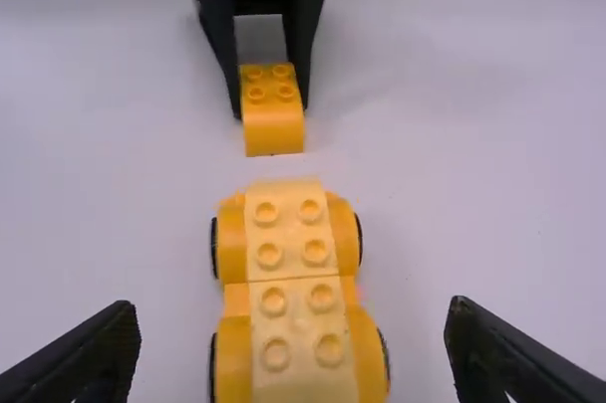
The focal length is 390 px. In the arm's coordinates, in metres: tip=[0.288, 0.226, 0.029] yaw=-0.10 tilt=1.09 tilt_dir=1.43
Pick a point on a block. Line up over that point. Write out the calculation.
Block: at (270, 94)
Going straight down, the gripper lands at: (284, 350)
Gap right in the picture ~ -0.006 m
Gap up in the picture ~ 0.132 m
Picture right, in the arm's axes = (cos(yaw), sin(yaw)) = (cos(-0.10), sin(-0.10)) = (0.995, -0.100)
Picture up, in the arm's axes = (-sin(yaw), cos(yaw)) = (0.100, 0.995)
Move = gap right * picture right + gap up * picture up = -0.006 * (0.995, -0.100) + 0.132 * (0.100, 0.995) = (0.007, 0.132) m
Goal = tip + move = (0.288, 0.226) + (0.007, 0.132) = (0.295, 0.358) m
Distance to move = sqrt(0.007**2 + 0.132**2) = 0.132 m
Lined up before moving (within 0.02 m)? 0.132 >= 0.02, so no
